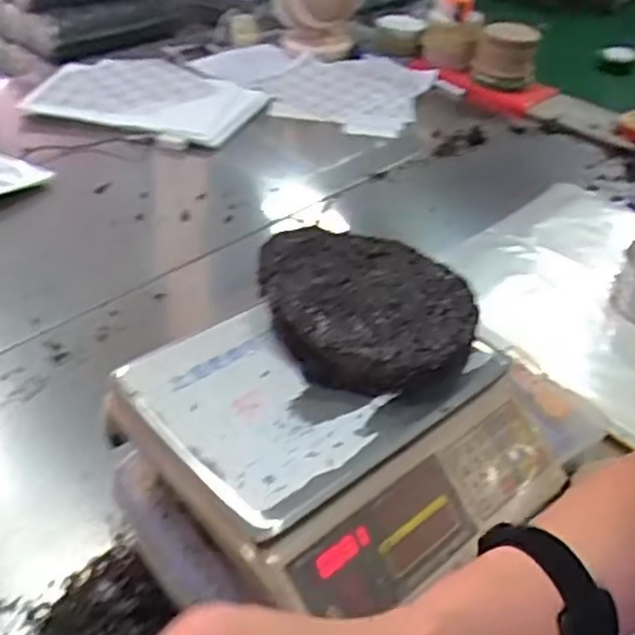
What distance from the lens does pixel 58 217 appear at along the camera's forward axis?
141.1 cm

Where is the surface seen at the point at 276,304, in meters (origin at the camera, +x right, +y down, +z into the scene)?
(-0.039, -0.012, 0.685)

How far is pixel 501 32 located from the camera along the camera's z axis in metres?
2.253

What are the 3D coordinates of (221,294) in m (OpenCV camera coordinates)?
(-0.172, -0.041, 1.285)

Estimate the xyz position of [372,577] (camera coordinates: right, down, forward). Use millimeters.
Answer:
(46, 216, 596)

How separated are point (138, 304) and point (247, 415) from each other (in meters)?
0.640

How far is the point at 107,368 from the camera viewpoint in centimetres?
112.0

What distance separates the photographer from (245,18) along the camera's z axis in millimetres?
2653

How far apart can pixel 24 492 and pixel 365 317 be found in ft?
1.749

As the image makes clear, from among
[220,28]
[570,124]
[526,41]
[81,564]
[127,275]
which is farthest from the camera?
[220,28]

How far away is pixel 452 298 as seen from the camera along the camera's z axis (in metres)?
0.728

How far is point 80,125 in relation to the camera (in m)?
1.675

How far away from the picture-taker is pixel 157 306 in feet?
4.046

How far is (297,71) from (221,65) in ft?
0.796

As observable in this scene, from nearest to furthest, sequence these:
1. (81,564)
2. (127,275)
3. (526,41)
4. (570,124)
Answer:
(81,564) < (127,275) < (570,124) < (526,41)

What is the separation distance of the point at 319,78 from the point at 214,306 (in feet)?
3.765

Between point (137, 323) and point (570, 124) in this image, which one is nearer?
point (137, 323)

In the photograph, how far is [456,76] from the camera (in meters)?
2.248

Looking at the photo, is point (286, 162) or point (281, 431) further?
point (286, 162)

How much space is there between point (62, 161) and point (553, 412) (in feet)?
3.722

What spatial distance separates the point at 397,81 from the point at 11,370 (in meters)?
1.518

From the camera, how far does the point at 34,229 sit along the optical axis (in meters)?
1.375
